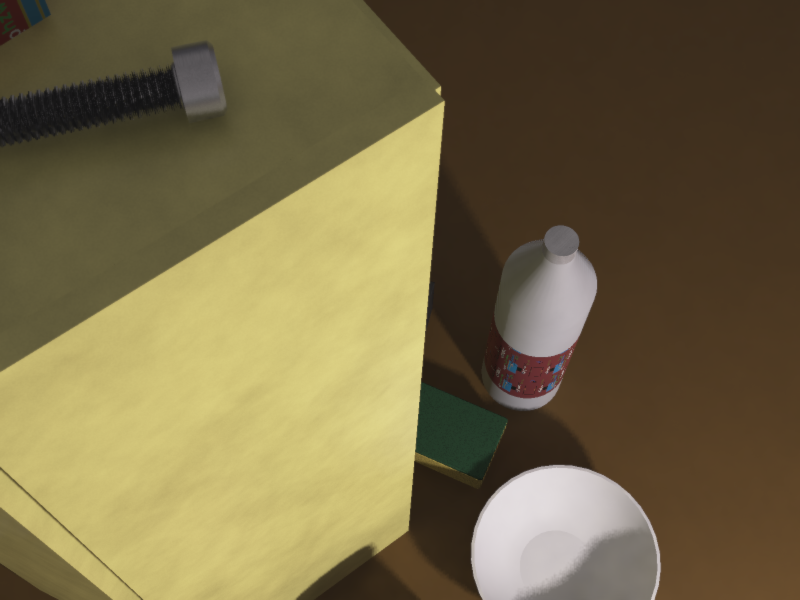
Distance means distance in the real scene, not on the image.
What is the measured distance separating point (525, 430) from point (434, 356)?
0.130 m

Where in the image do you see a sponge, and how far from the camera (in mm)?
(456,436), 1160 mm

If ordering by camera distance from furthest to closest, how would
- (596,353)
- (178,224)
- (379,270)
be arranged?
(596,353), (379,270), (178,224)

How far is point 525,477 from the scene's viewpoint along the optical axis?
1.127 meters

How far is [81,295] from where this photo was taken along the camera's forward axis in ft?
1.401

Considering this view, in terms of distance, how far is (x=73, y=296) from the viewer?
427mm

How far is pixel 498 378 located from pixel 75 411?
730 mm

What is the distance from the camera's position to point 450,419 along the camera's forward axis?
45.98 inches

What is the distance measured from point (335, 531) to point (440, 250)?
0.442 meters

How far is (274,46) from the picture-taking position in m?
0.479

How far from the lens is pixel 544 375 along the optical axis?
112.1 centimetres

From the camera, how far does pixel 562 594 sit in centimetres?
112.7

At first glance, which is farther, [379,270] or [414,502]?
[414,502]

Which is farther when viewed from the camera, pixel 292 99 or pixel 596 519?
pixel 596 519

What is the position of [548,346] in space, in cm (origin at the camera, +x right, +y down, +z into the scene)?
(14.0, 4.4, 105.0)

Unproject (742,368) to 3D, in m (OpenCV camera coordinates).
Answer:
(0.382, 0.076, 1.240)

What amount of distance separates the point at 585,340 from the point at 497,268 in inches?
5.18

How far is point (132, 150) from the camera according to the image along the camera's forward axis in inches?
17.95

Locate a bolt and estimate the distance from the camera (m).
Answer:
[119, 98], 0.441 m
